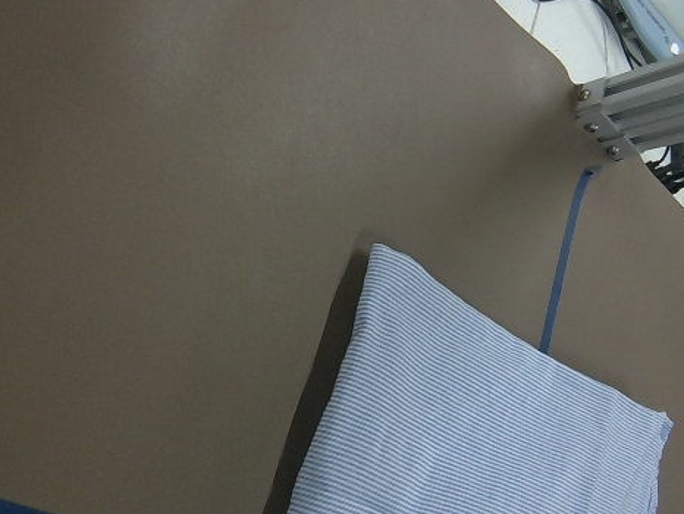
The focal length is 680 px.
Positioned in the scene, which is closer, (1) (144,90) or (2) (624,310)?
(1) (144,90)

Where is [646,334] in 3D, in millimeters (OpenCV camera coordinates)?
(256, 65, 567)

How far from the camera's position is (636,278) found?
0.567m

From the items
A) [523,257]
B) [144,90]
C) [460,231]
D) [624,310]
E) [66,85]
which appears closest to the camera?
[66,85]

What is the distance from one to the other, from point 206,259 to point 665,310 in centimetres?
44.2

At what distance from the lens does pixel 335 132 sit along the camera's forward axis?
381 mm

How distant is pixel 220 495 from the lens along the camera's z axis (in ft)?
1.028

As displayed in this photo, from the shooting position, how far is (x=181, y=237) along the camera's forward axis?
0.316 m

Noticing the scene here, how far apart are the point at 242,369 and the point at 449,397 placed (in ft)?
0.467

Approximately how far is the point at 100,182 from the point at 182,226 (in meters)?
0.041

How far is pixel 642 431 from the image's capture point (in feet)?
1.748

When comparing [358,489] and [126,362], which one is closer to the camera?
[126,362]

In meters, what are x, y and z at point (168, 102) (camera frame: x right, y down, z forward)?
(-0.081, -0.072, 0.320)

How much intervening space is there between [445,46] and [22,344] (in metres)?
0.313

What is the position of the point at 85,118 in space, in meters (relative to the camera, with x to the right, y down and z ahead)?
(-0.110, -0.059, 0.295)

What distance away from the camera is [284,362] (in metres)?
0.343

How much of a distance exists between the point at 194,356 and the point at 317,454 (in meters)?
0.081

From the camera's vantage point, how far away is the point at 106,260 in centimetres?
29.3

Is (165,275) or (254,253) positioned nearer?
(165,275)

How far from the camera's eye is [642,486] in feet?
1.714

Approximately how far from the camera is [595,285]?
1.723 ft

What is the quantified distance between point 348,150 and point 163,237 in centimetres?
12.4

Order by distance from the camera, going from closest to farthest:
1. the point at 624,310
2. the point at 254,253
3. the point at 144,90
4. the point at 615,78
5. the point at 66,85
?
1. the point at 66,85
2. the point at 144,90
3. the point at 254,253
4. the point at 615,78
5. the point at 624,310
